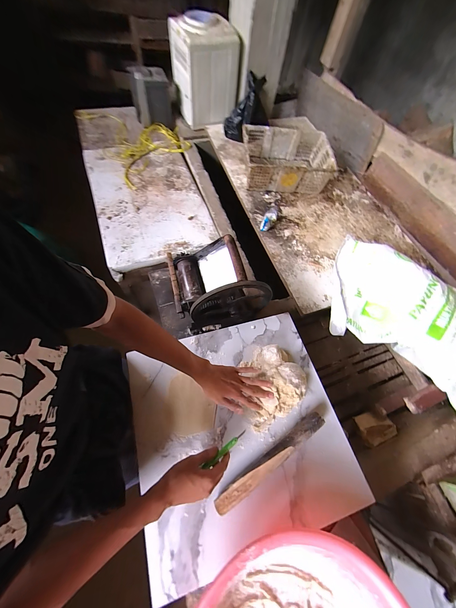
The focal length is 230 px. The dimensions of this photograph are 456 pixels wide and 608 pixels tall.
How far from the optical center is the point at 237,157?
4.356 ft

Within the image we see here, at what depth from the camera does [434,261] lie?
1.158m

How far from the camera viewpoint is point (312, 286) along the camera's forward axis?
1.021 m

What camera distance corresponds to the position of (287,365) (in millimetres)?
597

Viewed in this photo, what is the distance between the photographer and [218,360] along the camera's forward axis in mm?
634

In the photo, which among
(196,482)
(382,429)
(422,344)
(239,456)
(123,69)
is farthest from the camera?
(123,69)

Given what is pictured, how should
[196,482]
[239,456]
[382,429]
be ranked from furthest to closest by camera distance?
[382,429] > [239,456] > [196,482]

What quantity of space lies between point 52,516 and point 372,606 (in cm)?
56.2

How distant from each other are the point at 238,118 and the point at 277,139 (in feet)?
0.810

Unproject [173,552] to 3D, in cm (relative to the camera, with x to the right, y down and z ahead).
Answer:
(-10.8, 49.5, 45.7)

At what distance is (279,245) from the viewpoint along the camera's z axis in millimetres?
1106

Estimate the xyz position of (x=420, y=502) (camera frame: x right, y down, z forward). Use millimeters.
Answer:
(600, 617, 716)

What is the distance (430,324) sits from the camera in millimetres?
779

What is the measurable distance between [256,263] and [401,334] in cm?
81.8

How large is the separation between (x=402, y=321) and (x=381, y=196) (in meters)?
0.886

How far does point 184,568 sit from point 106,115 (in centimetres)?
204.2

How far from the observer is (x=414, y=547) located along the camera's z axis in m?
0.774

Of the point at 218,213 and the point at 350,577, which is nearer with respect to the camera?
the point at 350,577

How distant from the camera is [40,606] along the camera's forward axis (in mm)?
273

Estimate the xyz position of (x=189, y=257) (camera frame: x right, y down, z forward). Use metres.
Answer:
(-0.128, -0.152, 0.758)

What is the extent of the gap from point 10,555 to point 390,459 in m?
0.976

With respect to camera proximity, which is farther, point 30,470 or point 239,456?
point 239,456
